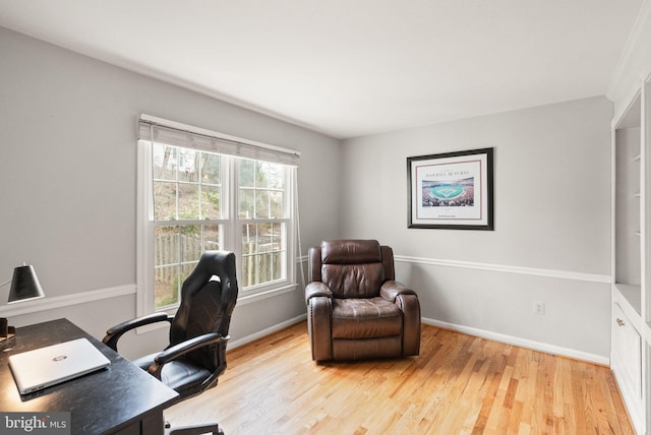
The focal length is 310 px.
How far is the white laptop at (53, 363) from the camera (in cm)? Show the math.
Edge pixels: (13, 378), (99, 350)
Physical span ~ 33.7 cm
Apparent span = sqrt((99 - 13)**2 + (378 - 350)**2) = 90 px
Distance from the camera = focal length * physical span / apparent span = 310 * 33.7 / 90 = 116.1 cm
